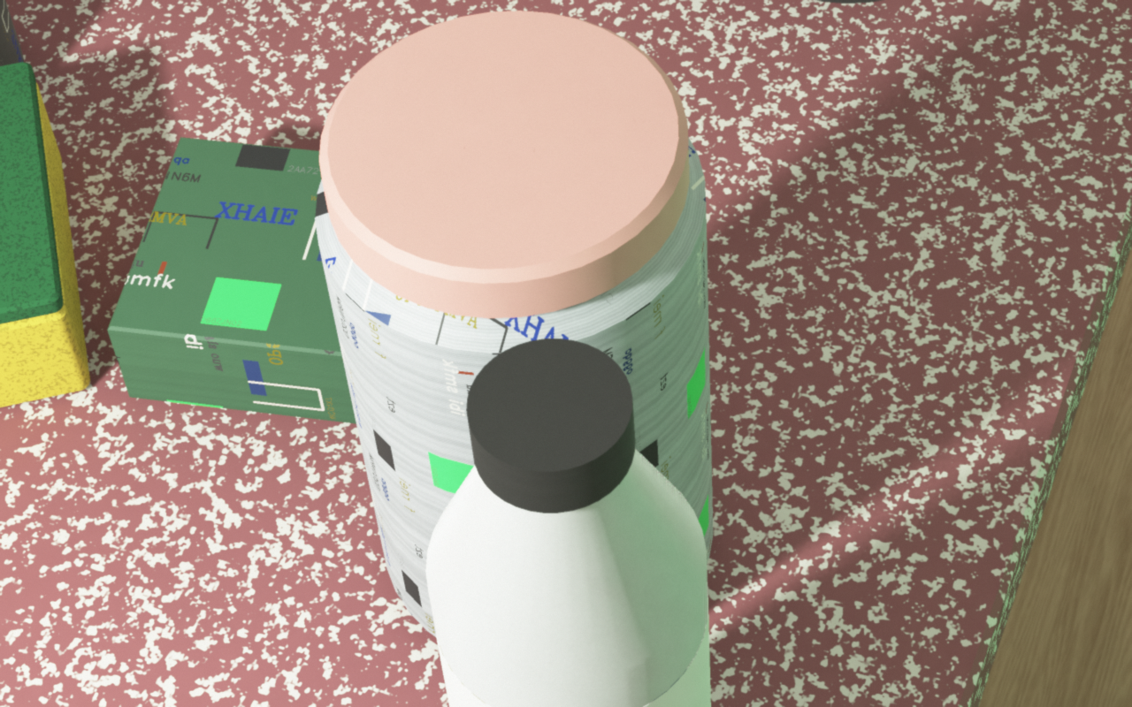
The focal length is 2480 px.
Going straight from the bottle at (566, 548) to the jar at (509, 244) covers 0.07 m.
From the lens, the spot at (454, 657) is about 0.48 m away.
From the spot at (20, 563) to the spot at (875, 613) it is 0.22 m.
Of the spot at (528, 544) and the spot at (875, 613), the one in front from the camera's view is the spot at (528, 544).
Between the bottle at (566, 548) and the spot at (151, 462), the one that lies farther from the camera is the spot at (151, 462).
